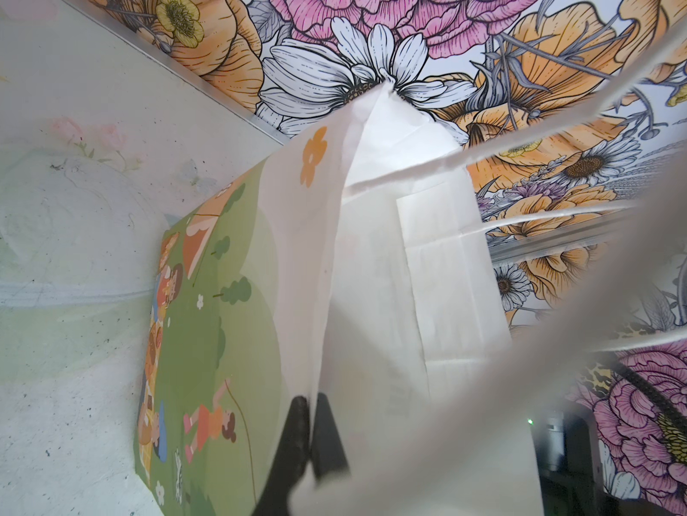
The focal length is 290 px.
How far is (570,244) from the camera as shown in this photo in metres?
0.739

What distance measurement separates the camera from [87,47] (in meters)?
0.285

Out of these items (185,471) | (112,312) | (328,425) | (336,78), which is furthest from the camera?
(336,78)

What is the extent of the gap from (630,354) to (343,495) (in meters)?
0.801

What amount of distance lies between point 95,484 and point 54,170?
0.852 ft

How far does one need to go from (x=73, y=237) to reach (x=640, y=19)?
641 millimetres

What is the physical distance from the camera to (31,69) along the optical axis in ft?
0.803

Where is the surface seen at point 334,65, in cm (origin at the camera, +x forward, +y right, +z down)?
(39.1, -1.5, -24.7)

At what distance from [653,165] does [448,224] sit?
57.3cm

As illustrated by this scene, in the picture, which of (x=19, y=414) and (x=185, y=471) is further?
(x=19, y=414)

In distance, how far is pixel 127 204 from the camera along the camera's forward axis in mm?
278

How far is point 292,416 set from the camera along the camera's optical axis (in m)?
0.082

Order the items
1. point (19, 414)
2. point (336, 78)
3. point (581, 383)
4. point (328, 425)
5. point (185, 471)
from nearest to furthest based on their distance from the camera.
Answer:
point (328, 425)
point (185, 471)
point (19, 414)
point (336, 78)
point (581, 383)

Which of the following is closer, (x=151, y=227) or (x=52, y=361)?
(x=52, y=361)

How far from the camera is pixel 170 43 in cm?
36.2

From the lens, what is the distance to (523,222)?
28.73 inches

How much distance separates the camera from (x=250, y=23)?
0.344 metres

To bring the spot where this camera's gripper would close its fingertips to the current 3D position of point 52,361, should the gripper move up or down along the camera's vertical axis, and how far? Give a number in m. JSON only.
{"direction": "down", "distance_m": 0.032}

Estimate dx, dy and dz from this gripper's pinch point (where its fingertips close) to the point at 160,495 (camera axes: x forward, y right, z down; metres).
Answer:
(0.089, -0.110, 0.100)

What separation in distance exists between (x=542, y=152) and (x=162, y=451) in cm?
64.4

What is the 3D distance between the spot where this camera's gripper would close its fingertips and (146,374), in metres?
0.218

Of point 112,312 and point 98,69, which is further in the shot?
point 98,69

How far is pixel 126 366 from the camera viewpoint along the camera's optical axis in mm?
247

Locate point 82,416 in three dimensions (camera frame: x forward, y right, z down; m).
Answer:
(0.219, -0.216, 0.123)

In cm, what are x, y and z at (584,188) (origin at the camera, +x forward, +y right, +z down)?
(61.7, 46.2, -12.6)

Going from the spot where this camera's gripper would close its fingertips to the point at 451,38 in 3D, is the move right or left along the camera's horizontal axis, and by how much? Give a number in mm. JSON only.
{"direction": "right", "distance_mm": 143}

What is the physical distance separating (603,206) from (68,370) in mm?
858
